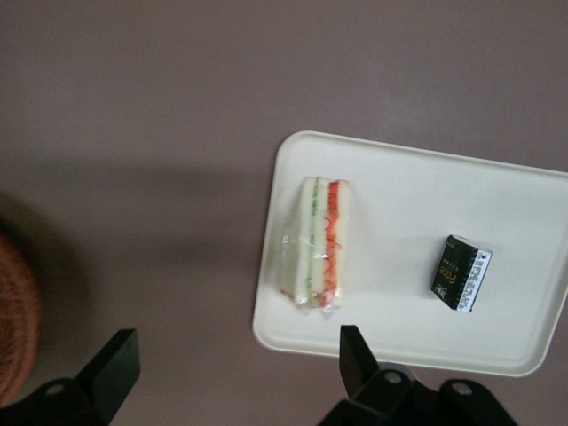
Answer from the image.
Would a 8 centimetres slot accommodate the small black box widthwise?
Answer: Yes.
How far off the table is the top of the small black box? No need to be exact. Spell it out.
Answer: Six centimetres.
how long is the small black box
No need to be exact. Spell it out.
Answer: Seven centimetres.
